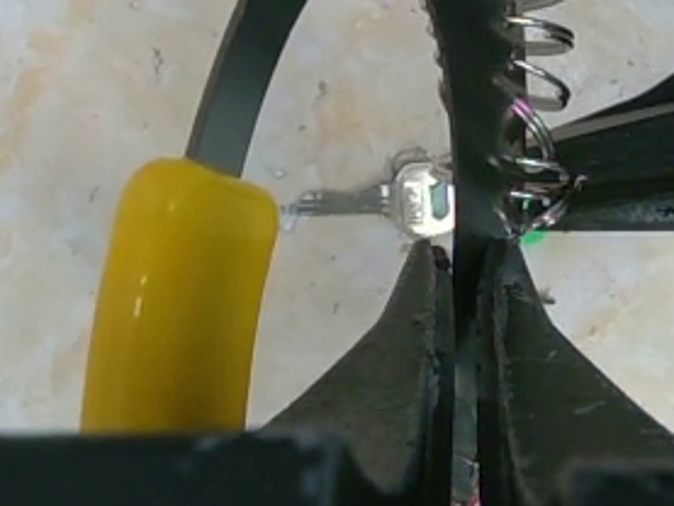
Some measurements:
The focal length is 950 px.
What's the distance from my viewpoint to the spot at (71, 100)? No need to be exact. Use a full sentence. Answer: The spot at (71, 100) sits 12in from the camera.
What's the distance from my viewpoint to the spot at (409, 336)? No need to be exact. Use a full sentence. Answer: The spot at (409, 336) sits 4in from the camera.
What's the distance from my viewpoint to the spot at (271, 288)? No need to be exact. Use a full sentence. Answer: The spot at (271, 288) sits 13in from the camera.
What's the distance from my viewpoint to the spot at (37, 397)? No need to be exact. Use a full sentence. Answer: The spot at (37, 397) sits 12in from the camera.
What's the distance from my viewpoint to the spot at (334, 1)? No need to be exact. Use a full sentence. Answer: The spot at (334, 1) sits 12in from the camera.
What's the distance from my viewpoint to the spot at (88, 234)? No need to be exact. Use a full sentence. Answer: The spot at (88, 234) sits 12in from the camera.
